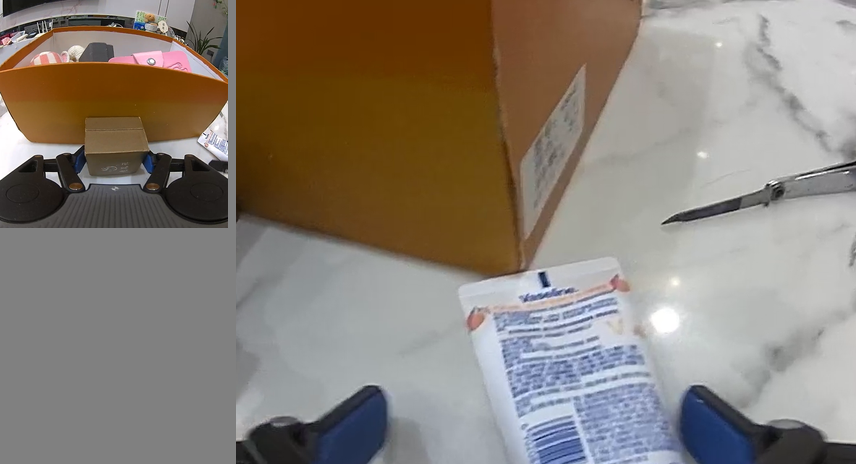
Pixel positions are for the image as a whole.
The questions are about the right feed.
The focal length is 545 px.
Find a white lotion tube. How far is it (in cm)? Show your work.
Position in the image: (581, 401)
Edges: (501, 434), (658, 385)
Span in pixels = √((658 - 501)² + (434 - 385)²) = 164 px
Actual span ≈ 4.5 cm
Depth = focal length × actual span / span in pixels = 545 × 4.5 / 164 = 15.0 cm
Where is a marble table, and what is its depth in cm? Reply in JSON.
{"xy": [835, 329], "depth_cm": 17.2}
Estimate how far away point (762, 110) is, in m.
0.257
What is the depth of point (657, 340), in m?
0.175
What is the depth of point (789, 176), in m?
0.225
